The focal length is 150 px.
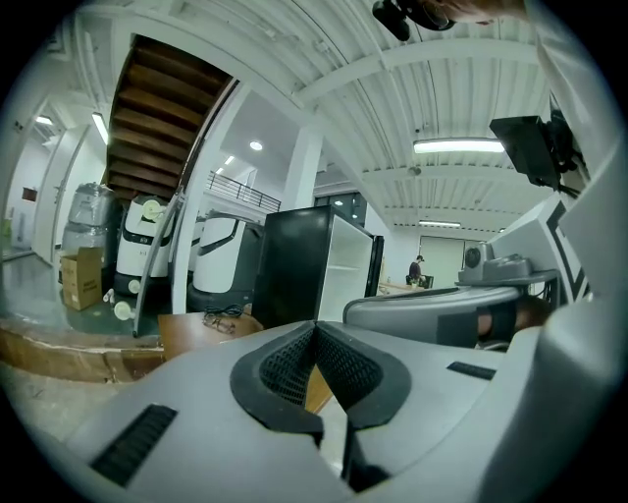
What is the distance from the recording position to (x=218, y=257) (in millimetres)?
1494

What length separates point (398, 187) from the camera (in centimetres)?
364.0

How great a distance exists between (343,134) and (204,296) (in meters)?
3.288

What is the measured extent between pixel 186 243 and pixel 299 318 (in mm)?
1242

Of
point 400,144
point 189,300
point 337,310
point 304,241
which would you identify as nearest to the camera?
point 304,241

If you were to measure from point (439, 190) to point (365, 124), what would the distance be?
9.347ft

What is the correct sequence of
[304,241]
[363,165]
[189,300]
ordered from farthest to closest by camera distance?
1. [363,165]
2. [189,300]
3. [304,241]

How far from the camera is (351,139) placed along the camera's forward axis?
2.331 m

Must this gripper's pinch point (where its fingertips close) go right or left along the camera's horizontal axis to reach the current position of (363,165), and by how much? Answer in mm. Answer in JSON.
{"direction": "right", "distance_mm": 1128}

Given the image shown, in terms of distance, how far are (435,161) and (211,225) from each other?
396.1 cm

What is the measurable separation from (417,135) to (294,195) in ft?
7.442

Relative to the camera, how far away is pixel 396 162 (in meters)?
2.654

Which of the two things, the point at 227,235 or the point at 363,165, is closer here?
the point at 227,235

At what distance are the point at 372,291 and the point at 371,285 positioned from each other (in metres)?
0.037

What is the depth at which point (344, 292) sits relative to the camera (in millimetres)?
877

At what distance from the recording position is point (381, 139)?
218.0 cm

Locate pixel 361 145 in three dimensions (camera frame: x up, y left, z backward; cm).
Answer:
(199.3, -91.7, -246.6)

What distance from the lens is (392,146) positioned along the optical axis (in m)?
2.269

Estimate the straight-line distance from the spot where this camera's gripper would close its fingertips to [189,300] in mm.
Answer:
2174

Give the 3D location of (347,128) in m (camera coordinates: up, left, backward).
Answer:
(2.056, -0.573, -2.088)

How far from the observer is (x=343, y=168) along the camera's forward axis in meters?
2.865

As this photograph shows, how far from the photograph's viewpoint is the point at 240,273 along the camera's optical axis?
5.583 ft

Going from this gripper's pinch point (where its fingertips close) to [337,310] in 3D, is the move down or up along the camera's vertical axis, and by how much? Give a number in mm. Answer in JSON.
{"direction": "down", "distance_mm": 335}

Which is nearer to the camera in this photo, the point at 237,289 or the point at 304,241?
the point at 304,241

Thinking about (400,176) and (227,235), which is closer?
(227,235)

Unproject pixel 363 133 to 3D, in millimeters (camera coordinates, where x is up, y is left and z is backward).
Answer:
(2011, -857, -2125)

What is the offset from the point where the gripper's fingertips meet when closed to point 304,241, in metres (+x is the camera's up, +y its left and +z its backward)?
(0.081, 0.043, -0.436)
